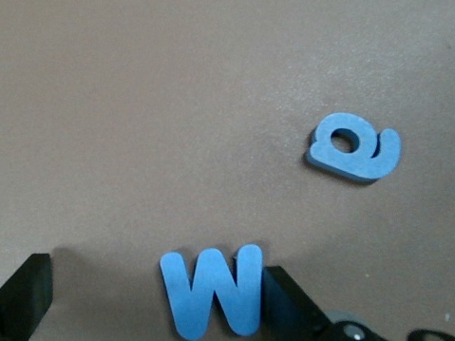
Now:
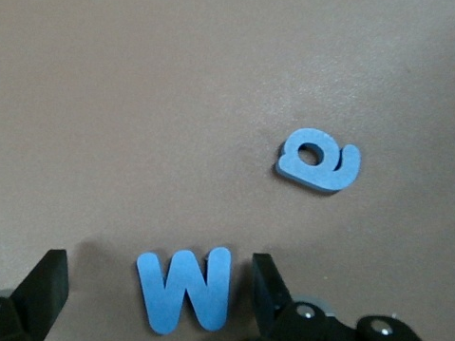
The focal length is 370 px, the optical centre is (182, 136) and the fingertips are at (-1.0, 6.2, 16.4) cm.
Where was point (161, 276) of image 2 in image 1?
[187, 278]
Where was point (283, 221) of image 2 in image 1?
[317, 215]
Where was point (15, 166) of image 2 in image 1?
[28, 165]
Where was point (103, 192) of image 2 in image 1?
[121, 189]
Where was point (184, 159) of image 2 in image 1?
[207, 151]
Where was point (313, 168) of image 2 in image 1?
[349, 156]
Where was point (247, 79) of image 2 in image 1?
[271, 63]
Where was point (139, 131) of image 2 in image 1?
[157, 123]
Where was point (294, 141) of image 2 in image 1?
[326, 127]
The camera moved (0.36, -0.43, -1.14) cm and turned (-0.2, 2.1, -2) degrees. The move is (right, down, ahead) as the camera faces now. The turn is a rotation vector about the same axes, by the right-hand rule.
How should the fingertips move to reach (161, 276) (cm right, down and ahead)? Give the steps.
In image 1: (187, 278)
Lens distortion: small
With the camera's turn undone = (187, 278) rotated by (0.2, -2.1, 2) degrees = (169, 276)
Disparity in x = 169 - 161 = 8 px, too small to triangulate
Estimated depth ~ 15.1 cm
Right of the camera = (x - centre x) * depth / focal length = (161 - 182) * 15.1 / 370 = -0.9 cm
Down from the camera = (y - centre y) * depth / focal length = (276 - 136) * 15.1 / 370 = 5.7 cm
Offset = (right, down, depth) - fingertips = (-0.9, 5.7, 15.1) - (-1.0, 6.2, 16.4) = (0.1, -0.5, -1.3) cm
Between the fingers? yes
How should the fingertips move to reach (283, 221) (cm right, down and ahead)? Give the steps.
In image 1: (317, 215)
Lens distortion: small
With the camera's turn undone = (317, 215) rotated by (0.2, -2.1, 2) degrees = (299, 217)
Disparity in x = 299 - 283 = 16 px
Pixels from centre = 299 - 182 = 117 px
Depth = (focal length * move right - pixels from centre * move ahead) / disparity = (370 * 0.36 - 117 * (-1.14)) / 16 = (133.2 - (-133.38)) / 16 = 266.58 / 16 = 16.7 cm
Right of the camera = (x - centre x) * depth / focal length = (283 - 182) * 16.7 / 370 = 4.6 cm
Down from the camera = (y - centre y) * depth / focal length = (221 - 136) * 16.7 / 370 = 3.8 cm
Offset = (right, down, depth) - fingertips = (4.6, 3.8, 16.7) - (-1.0, 6.2, 16.4) = (5.6, -2.4, 0.3) cm
Between the fingers? no
